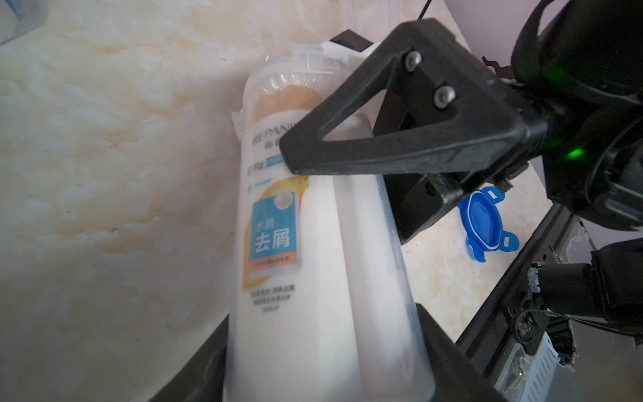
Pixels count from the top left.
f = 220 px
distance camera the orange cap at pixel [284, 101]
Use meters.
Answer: 0.106 m
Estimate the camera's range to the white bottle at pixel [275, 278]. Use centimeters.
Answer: 7.3 cm
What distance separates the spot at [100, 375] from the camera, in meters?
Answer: 0.127 m
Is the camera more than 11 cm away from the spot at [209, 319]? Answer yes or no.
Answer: yes
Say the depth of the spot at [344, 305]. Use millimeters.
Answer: 73 mm
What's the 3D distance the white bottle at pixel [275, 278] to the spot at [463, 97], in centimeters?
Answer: 9.0 cm
